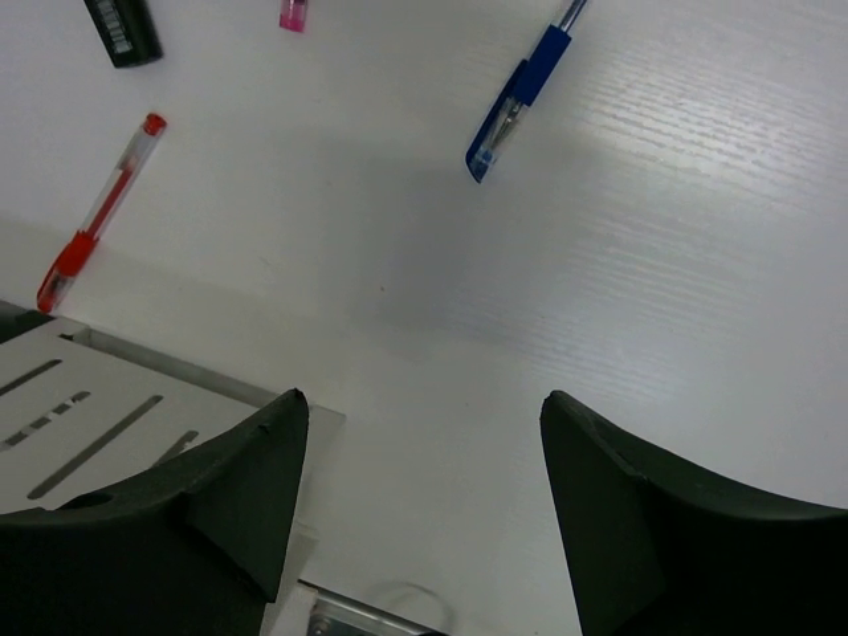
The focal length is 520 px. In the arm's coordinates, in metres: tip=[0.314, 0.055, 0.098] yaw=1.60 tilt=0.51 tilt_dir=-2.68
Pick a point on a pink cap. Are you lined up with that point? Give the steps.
Pink cap: pixel (289, 23)
Where the gripper would land: (479, 278)
Offset right in the picture ≈ -0.082 m
Offset up in the picture ≈ 0.110 m
Picture right, in the arm's axes = (cos(yaw), sin(yaw)) = (cos(1.60), sin(1.60)) = (-0.029, 1.000)
Picture up, in the arm's axes = (-sin(yaw), cos(yaw)) = (-1.000, -0.029)
Move = offset right × picture right + offset up × picture up = -0.082 × (-0.029, 1.000) + 0.110 × (-1.000, -0.029) = (-0.108, -0.085) m
Goal = tip + move = (0.314, 0.055) + (-0.108, -0.085) = (0.206, -0.030) m
Length of the move = √((-0.108)² + (-0.085)²) = 0.137 m
Lined up (within 0.02 m)? 0.137 ≥ 0.02, so no
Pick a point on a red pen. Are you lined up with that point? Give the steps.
Red pen: pixel (69, 264)
Where the gripper would land: (479, 278)
Offset right in the picture ≈ -0.232 m
Offset up in the picture ≈ -0.003 m
Picture right, in the arm's axes = (cos(yaw), sin(yaw)) = (cos(1.60), sin(1.60)) = (-0.029, 1.000)
Picture up, in the arm's axes = (-sin(yaw), cos(yaw)) = (-1.000, -0.029)
Move = offset right × picture right + offset up × picture up = -0.232 × (-0.029, 1.000) + (-0.003) × (-1.000, -0.029) = (0.010, -0.232) m
Goal = tip + move = (0.314, 0.055) + (0.010, -0.232) = (0.324, -0.177) m
Length of the move = √(0.010² + (-0.232)²) = 0.232 m
Lined up (within 0.02 m)? 0.232 ≥ 0.02, so no
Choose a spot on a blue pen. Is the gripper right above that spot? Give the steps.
Blue pen: pixel (525, 85)
Where the gripper would land: (479, 278)
Offset right in the picture ≈ 0.016 m
Offset up in the picture ≈ 0.085 m
Picture right, in the arm's axes = (cos(yaw), sin(yaw)) = (cos(1.60), sin(1.60)) = (-0.029, 1.000)
Picture up, in the arm's axes = (-sin(yaw), cos(yaw)) = (-1.000, -0.029)
Move = offset right × picture right + offset up × picture up = 0.016 × (-0.029, 1.000) + 0.085 × (-1.000, -0.029) = (-0.085, 0.014) m
Goal = tip + move = (0.314, 0.055) + (-0.085, 0.014) = (0.229, 0.069) m
Length of the move = √((-0.085)² + 0.014²) = 0.086 m
Lined up (within 0.02 m)? 0.086 ≥ 0.02, so no
